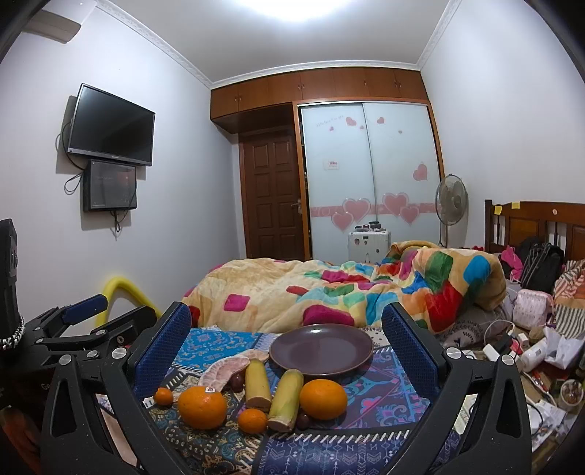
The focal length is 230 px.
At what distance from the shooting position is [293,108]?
2145mm

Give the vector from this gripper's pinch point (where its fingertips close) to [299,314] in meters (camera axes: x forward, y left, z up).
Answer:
(0.526, -0.040, -0.179)

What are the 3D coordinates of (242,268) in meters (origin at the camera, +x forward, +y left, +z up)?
(1.017, 0.199, -0.119)

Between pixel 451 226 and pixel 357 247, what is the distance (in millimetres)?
974

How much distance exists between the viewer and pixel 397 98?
185.9cm

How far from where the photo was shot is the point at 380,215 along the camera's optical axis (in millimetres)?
2124

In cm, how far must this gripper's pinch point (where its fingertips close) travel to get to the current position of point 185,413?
22.6

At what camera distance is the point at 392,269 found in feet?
3.74

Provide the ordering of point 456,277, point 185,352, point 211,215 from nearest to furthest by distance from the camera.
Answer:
1. point 185,352
2. point 456,277
3. point 211,215

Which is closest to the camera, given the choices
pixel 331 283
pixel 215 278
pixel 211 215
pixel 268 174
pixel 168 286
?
pixel 215 278

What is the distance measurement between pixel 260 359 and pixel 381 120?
7.982 feet

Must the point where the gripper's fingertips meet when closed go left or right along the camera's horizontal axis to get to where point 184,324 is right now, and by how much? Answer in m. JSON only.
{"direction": "left", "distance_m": 0.053}

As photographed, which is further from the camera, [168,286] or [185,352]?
[168,286]

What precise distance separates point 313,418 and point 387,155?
92.05 inches

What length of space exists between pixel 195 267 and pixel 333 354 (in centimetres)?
192.3

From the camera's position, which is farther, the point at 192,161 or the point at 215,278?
the point at 192,161

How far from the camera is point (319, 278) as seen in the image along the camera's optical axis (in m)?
1.07

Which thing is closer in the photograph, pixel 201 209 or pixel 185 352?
pixel 185 352

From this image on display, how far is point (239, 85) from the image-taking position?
86.64 inches

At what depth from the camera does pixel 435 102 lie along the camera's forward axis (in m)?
1.65

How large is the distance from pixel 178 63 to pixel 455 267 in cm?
269.6

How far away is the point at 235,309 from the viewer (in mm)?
752

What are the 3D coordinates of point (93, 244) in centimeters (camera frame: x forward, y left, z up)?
(95.3, 111.0, -1.1)

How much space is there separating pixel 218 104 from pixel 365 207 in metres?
2.10

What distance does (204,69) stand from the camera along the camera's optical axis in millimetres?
1862

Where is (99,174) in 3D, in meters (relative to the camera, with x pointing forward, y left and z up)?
(0.917, 1.060, 0.386)

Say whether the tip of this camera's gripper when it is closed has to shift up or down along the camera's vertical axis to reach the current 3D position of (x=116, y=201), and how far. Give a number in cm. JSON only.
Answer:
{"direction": "up", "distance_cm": 28.5}
